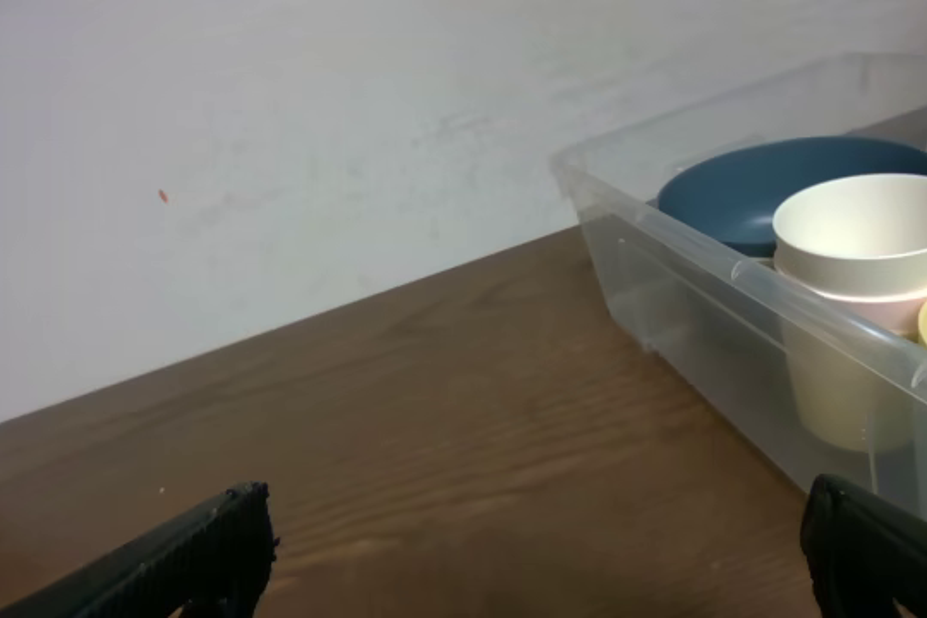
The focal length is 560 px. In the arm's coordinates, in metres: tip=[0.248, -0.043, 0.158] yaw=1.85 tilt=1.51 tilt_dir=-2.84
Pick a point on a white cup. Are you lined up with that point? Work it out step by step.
White cup: at (874, 224)
Going straight down, the gripper lands: below the image
Offset right in the image: about 0.151 m
Offset up in the image: about 0.175 m
Image right, in the arm's axes = (cos(yaw), sin(yaw)) = (cos(1.85), sin(1.85)) = (-0.276, 0.961)
Image up, in the arm's axes = (-sin(yaw), cos(yaw)) = (-0.961, -0.276)
Move = offset right * image right + offset up * image up = 0.151 * (-0.276, 0.961) + 0.175 * (-0.961, -0.276) = (-0.210, 0.097) m
Goal = tip + move = (0.248, -0.043) + (-0.210, 0.097) = (0.038, 0.054) m
Length of the move = sqrt((-0.210)^2 + 0.097^2) = 0.231 m
Lined up (within 0.02 m)? 0.231 >= 0.02, so no
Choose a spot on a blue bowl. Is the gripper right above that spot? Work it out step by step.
Blue bowl: at (780, 181)
Going straight down, the gripper lands: below the image
Offset right in the image: about 0.174 m
Offset up in the image: about 0.347 m
Image right, in the arm's axes = (cos(yaw), sin(yaw)) = (cos(1.85), sin(1.85)) = (-0.276, 0.961)
Image up, in the arm's axes = (-sin(yaw), cos(yaw)) = (-0.961, -0.276)
Move = offset right * image right + offset up * image up = 0.174 * (-0.276, 0.961) + 0.347 * (-0.961, -0.276) = (-0.381, 0.071) m
Goal = tip + move = (0.248, -0.043) + (-0.381, 0.071) = (-0.133, 0.028) m
Length of the move = sqrt((-0.381)^2 + 0.071^2) = 0.388 m
Lined up (within 0.02 m)? 0.388 >= 0.02, so no
